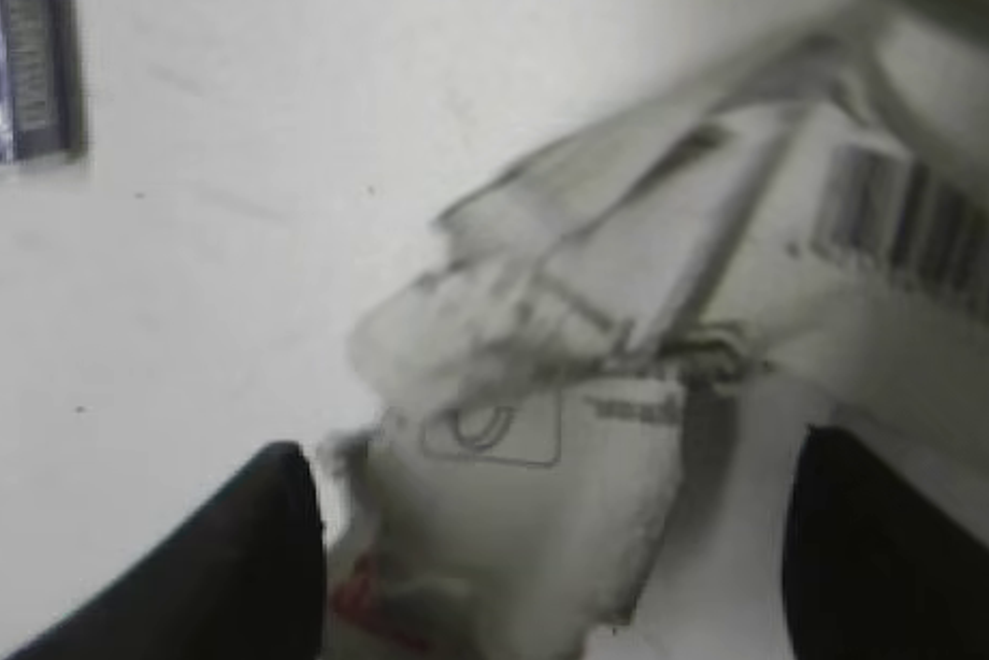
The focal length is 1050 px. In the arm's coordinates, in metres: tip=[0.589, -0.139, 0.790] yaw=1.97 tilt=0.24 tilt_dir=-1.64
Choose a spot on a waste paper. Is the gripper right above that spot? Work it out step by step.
Waste paper: at (562, 403)
Spot straight below the gripper: (568, 486)
Error right in the image ≈ -0.001 m
Error up in the image ≈ 0.010 m
Image right, in the arm's axes = (cos(yaw), sin(yaw)) = (cos(1.97), sin(1.97)) = (-0.389, 0.921)
Image up, in the arm's axes = (-sin(yaw), cos(yaw)) = (-0.921, -0.389)
Move = error right · image right + error up · image up = -0.001 · (-0.389, 0.921) + 0.010 · (-0.921, -0.389) = (-0.009, -0.005) m
New position = tip + move = (0.589, -0.139) + (-0.009, -0.005) = (0.580, -0.144) m
Distance to move = √((-0.009)² + (-0.005)²) = 0.010 m
Lined up (within 0.02 m)? 0.010 < 0.02, so yes
